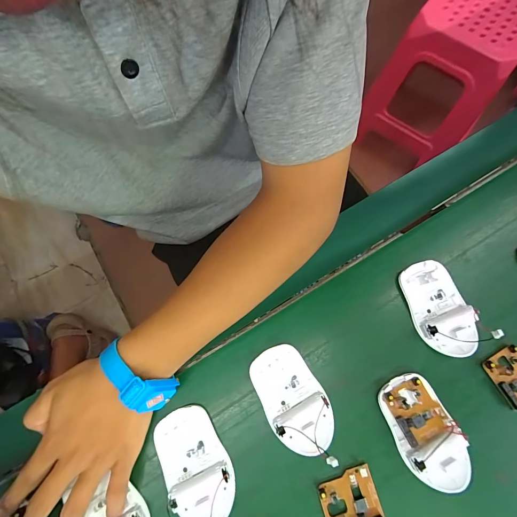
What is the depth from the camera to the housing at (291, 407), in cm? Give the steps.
Edge pixels: (267, 349), (320, 455)
Actual span across the view ≈ 11.2 cm
Apparent span = √((320 − 267)² + (455 − 349)²) = 119 px
Focal length ≈ 300 px
Depth = focal length × actual span / apparent span = 300 × 11.2 / 119 = 28.2 cm
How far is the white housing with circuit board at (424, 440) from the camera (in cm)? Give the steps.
Edge pixels: (388, 381), (464, 490)
Actual span across the view ≈ 12.1 cm
Apparent span = √((464 − 388)² + (490 − 381)²) = 133 px
Depth = focal length × actual span / apparent span = 300 × 12.1 / 133 = 27.3 cm
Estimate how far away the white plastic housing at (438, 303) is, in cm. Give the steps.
Edge pixels: (408, 267), (470, 356)
Actual span across the view ≈ 11.1 cm
Apparent span = √((470 − 408)² + (356 − 267)²) = 108 px
Depth = focal length × actual span / apparent span = 300 × 11.1 / 108 = 30.8 cm
